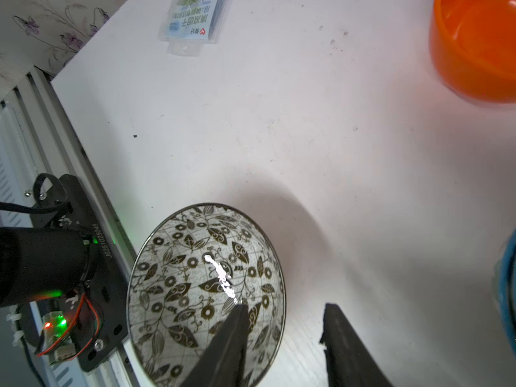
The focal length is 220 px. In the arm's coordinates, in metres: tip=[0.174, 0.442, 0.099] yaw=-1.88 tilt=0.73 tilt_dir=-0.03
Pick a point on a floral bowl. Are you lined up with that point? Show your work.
Floral bowl: pixel (207, 265)
Where the gripper would land if lowered straight down: (308, 284)
Gap right in the picture ≈ -0.085 m
Gap up in the picture ≈ 0.013 m
Picture right, in the arm's axes = (cos(yaw), sin(yaw)) = (cos(-1.88), sin(-1.88)) = (-0.304, -0.953)
Picture up, in the arm's axes = (-sin(yaw), cos(yaw)) = (0.953, -0.304)
Move = gap right × picture right + gap up × picture up = -0.085 × (-0.304, -0.953) + 0.013 × (0.953, -0.304) = (0.038, 0.077) m
Goal = tip + move = (0.174, 0.442) + (0.038, 0.077) = (0.212, 0.519) m
Length of the move = √(0.038² + 0.077²) = 0.086 m
Lined up (within 0.02 m)? 0.086 ≥ 0.02, so no
